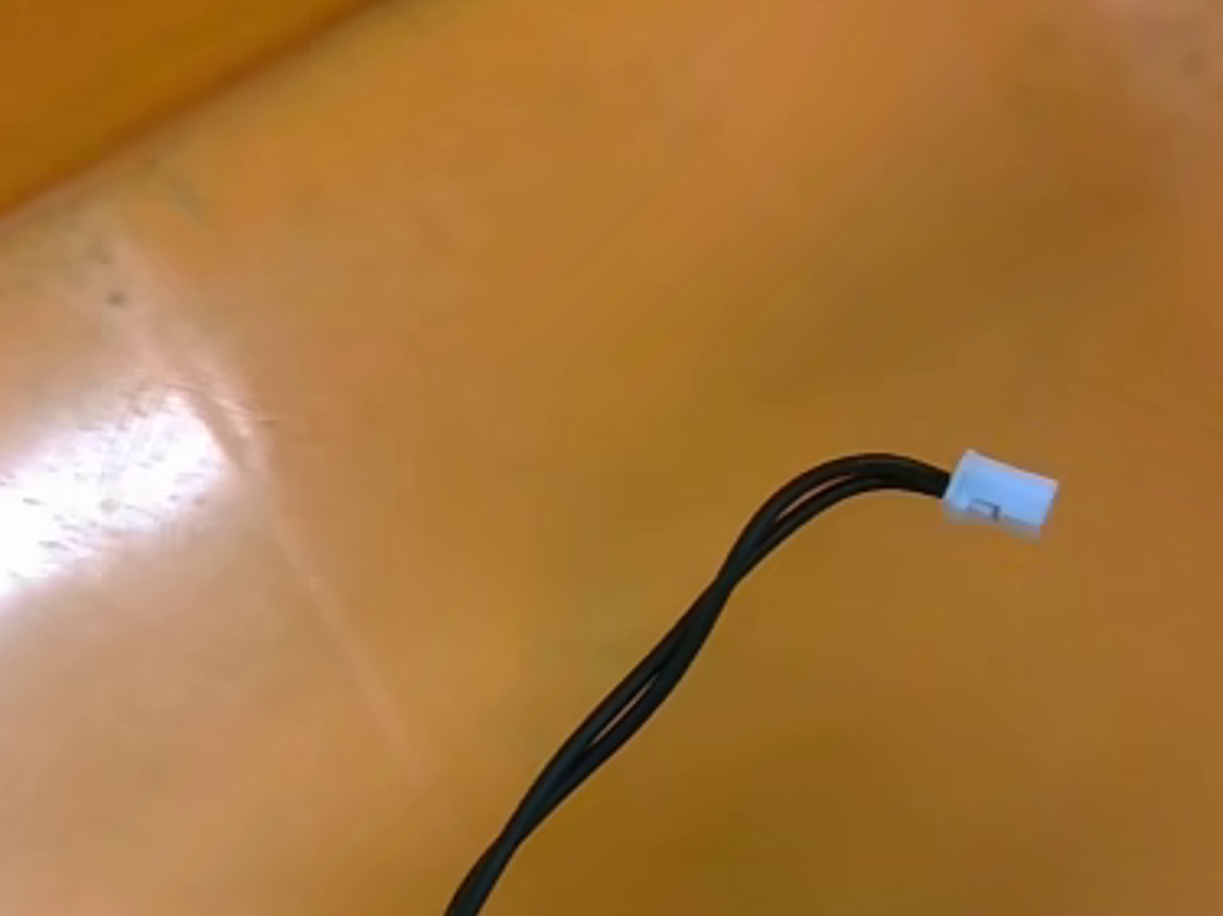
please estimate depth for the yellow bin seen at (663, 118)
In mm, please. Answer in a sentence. From the viewpoint of this photo, the yellow bin seen at (663, 118) is 159 mm away.
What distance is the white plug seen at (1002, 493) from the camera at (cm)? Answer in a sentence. Relative to the camera, the white plug seen at (1002, 493) sits at a depth of 16.0 cm.
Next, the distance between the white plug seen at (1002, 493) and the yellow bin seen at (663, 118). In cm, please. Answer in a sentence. In the real scene, the white plug seen at (1002, 493) and the yellow bin seen at (663, 118) are separated by 6.3 cm, point to point.
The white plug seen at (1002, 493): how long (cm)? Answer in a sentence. The longest visible dimension of the white plug seen at (1002, 493) is 1.3 cm.
